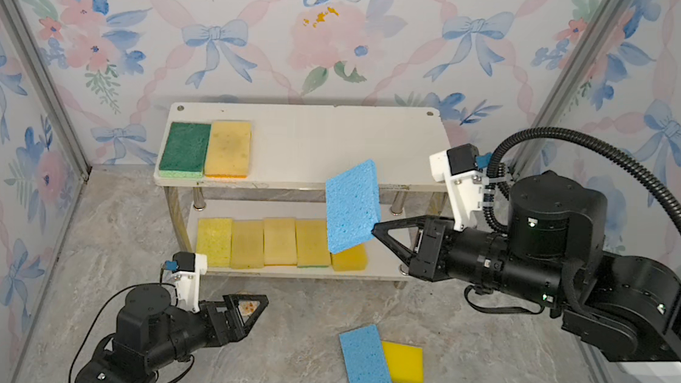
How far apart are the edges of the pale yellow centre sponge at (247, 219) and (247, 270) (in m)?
0.119
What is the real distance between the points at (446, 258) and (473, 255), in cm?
2.8
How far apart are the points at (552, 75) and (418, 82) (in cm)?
30.7
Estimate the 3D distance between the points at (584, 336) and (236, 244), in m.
0.689
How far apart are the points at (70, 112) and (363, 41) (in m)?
0.724
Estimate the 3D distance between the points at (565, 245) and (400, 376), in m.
0.538
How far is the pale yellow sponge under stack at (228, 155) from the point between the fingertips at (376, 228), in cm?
29.3
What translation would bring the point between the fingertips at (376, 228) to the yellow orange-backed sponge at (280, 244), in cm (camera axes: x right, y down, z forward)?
-11.4, 4.6, 41.5
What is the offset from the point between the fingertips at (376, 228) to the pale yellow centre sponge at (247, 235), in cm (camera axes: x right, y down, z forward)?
-18.5, 2.7, 43.2
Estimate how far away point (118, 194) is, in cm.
117.7
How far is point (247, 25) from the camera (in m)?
0.966
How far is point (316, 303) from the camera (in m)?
0.981
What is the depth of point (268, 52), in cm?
101.9
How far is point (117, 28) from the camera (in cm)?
96.3
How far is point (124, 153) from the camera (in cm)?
123.5
